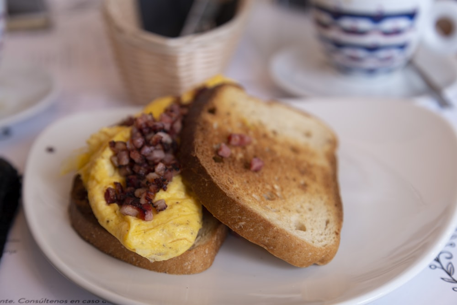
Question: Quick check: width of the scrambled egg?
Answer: About 82 mm, judging by the image.

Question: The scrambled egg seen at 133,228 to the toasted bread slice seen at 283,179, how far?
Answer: Close to 108 mm.

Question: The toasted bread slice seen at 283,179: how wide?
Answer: That'd be about 89 mm.

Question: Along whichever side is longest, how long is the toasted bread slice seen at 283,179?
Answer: 131 mm end to end.

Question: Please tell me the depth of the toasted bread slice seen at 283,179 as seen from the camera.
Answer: I'd estimate 406 mm.

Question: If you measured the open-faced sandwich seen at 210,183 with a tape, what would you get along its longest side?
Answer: 160 mm.

